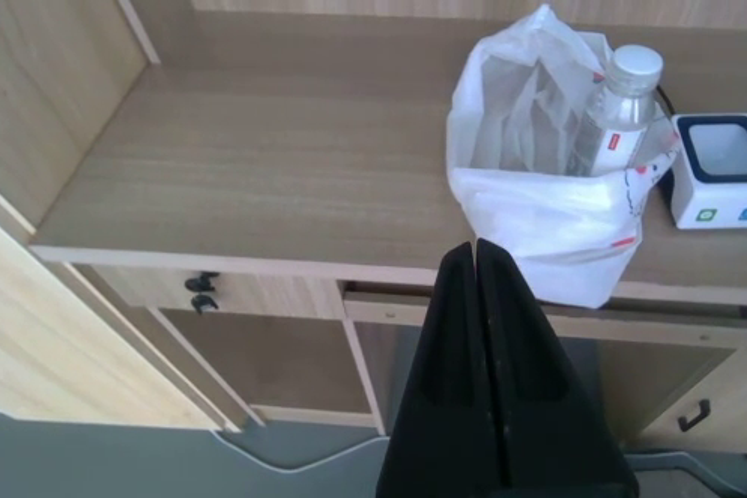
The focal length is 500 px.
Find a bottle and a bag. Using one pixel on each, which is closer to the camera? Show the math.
Bottle: at (621, 103), depth: about 36.5 cm
Bag: at (564, 220), depth: about 40.8 cm
Depths: 36.5 < 40.8
Answer: bottle
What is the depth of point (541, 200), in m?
0.41
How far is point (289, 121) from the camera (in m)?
0.59
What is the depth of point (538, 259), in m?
0.43
